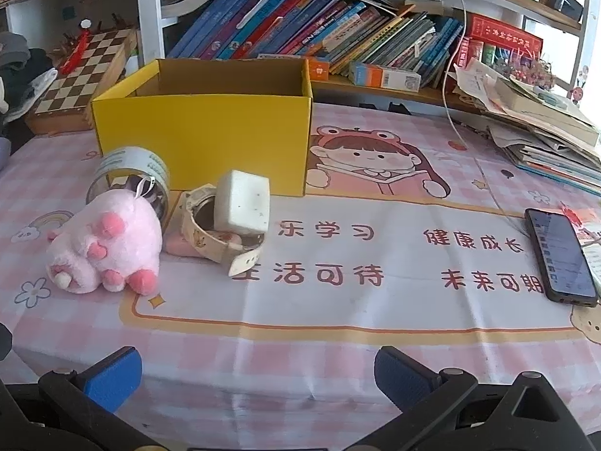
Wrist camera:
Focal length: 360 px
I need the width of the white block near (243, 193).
Around 1.9 inches
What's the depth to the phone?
Around 11.7 inches
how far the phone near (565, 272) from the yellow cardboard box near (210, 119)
Around 16.9 inches
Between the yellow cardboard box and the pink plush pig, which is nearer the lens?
The pink plush pig
